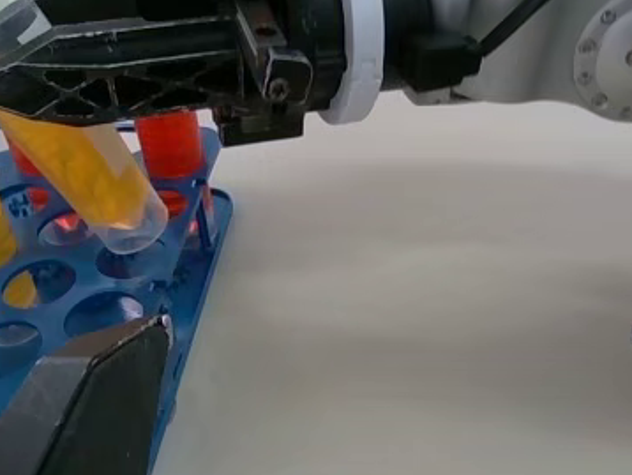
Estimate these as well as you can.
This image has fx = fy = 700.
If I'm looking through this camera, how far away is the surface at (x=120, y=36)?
0.206 m
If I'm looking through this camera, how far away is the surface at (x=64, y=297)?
0.251 m
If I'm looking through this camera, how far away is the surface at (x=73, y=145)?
0.243 m
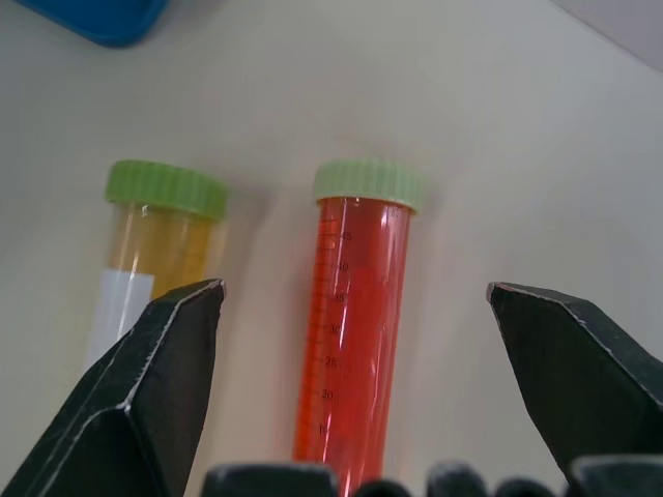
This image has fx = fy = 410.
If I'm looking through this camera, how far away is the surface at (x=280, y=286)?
0.142 m
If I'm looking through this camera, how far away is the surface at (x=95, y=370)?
0.062 m
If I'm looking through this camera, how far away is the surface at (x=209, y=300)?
0.091 m
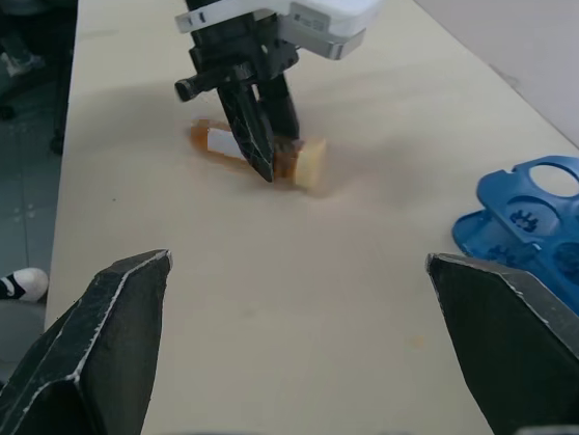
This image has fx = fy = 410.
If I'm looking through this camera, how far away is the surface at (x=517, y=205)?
0.220 m
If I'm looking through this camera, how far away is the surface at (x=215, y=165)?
0.295 m
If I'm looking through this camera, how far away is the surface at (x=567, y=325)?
0.065 m
